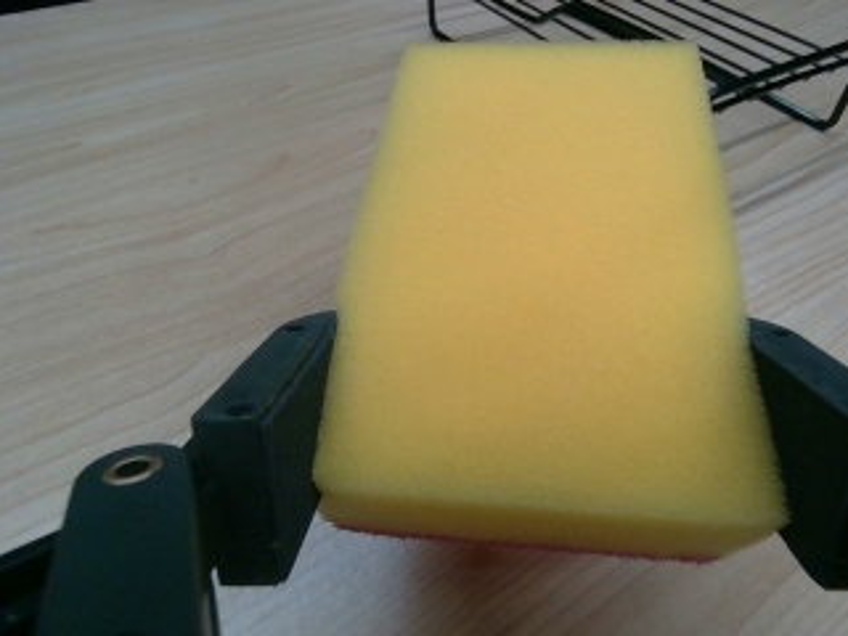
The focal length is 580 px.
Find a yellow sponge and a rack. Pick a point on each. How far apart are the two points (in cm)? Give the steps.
Yellow sponge: pixel (547, 417), depth ~ 7.5 cm
Rack: pixel (753, 49), depth ~ 33.6 cm
Difference in the image plane ~ 23.1 cm
Depth difference = 33.6 - 7.5 = 26.1 cm
Total distance = sqrt(difference in the image plane**2 + depth difference**2) = sqrt(23.1**2 + 26.1**2) = 34.9 cm
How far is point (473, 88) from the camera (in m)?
0.110
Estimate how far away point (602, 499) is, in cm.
7.0
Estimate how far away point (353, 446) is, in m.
0.076
